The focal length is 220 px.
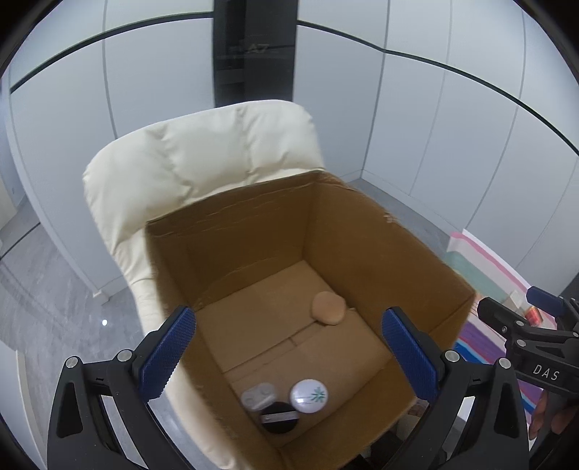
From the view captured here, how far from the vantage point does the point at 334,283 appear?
0.43m

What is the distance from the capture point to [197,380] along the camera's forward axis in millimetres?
131

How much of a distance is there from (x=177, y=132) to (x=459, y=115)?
4.521ft

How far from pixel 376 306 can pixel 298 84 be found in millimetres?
964

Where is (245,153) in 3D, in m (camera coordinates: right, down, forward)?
(-0.090, -0.194, 0.441)

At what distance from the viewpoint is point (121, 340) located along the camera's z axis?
2.215 feet

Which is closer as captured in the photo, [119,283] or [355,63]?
[119,283]

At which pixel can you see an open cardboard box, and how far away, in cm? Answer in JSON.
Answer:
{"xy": [366, 231], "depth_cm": 31.2}

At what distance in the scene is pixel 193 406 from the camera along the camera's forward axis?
18.0cm

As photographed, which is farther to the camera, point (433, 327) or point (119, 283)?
point (119, 283)

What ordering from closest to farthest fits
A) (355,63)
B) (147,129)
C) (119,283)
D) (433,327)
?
(433,327) → (147,129) → (119,283) → (355,63)

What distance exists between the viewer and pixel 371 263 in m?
0.32

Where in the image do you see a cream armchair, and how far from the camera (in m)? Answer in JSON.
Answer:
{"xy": [188, 170], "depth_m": 0.377}

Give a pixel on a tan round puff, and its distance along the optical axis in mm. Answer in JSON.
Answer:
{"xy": [328, 308], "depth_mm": 383}

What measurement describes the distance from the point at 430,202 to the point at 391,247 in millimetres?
1308

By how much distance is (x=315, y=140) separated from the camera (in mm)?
480

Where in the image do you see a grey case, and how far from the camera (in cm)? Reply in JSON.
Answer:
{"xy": [259, 396], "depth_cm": 27.2}

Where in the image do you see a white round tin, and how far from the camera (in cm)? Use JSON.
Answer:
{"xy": [309, 395], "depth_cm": 27.5}

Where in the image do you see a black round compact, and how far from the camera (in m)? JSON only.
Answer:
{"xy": [279, 419], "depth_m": 0.248}

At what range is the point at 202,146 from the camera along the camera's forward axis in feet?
1.24

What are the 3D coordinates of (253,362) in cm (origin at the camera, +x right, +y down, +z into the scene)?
(-5.6, 19.3, 32.4)

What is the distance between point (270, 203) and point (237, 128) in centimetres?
21.0

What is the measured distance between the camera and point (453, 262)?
44.9 centimetres
